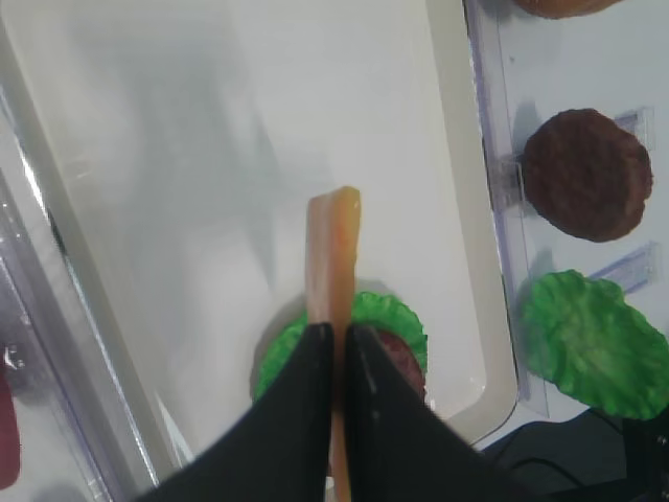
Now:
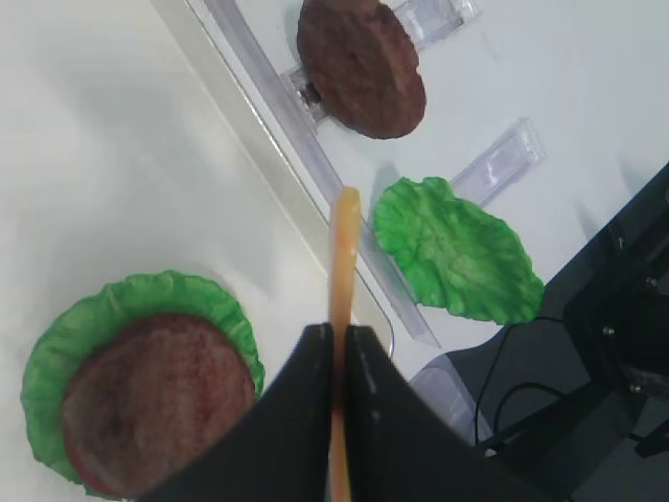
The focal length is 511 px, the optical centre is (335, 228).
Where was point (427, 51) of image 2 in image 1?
hidden
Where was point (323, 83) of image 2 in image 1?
[536, 175]
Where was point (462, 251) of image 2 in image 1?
[602, 345]
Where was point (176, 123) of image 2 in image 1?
[418, 175]
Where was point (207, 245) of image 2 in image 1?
[405, 278]
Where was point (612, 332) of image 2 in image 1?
[664, 441]
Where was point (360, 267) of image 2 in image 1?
[508, 331]
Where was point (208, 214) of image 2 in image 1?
[414, 254]
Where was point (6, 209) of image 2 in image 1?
[287, 209]
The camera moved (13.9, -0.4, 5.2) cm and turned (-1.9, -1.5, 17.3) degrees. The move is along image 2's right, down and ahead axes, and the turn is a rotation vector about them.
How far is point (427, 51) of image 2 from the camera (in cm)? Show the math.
Match in image 1: hidden, so can't triangulate
Depth ≈ 36.4 cm
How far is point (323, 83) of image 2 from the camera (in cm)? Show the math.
Match in image 1: (536, 175)
Lens distortion: small
Corrected for the turn = (536, 175) rotated by (1.9, 1.5, -17.3) degrees = (525, 97)
Disparity in x = 525 - 323 = 202 px
Pixels from centre = 525 - 335 = 190 px
Depth = (focal length · move right - pixels from centre · move ahead) / disparity = (511 · 13.9 - 190 · 5.2) / 202 = (7102.9 - 988) / 202 = 6114.9 / 202 = 30.3 cm
